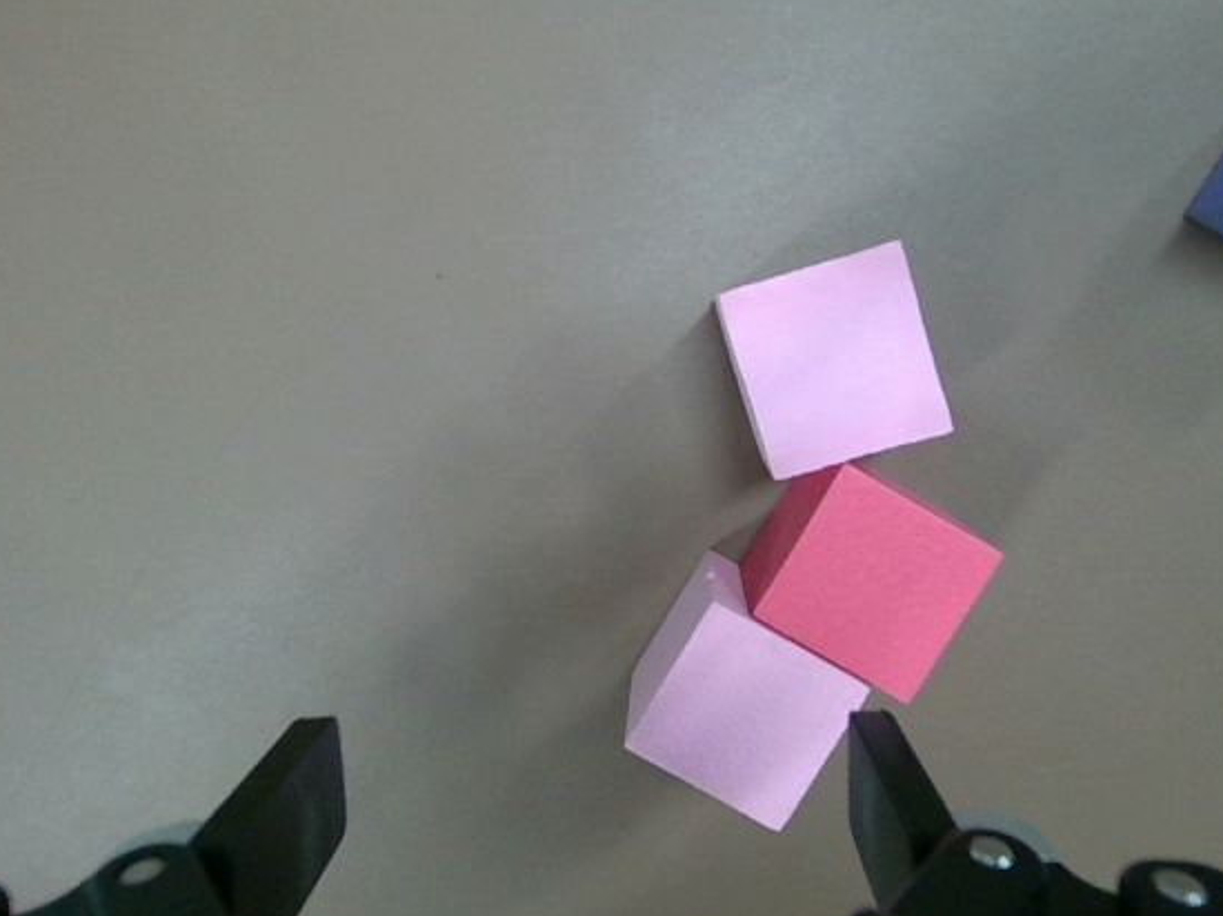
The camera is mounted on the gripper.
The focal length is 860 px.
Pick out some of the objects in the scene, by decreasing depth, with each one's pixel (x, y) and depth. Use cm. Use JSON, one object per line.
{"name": "pink cube", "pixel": [728, 705], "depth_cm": 28.1}
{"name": "pink cube", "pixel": [848, 565], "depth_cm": 27.5}
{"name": "pink cube", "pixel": [832, 361], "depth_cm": 26.7}

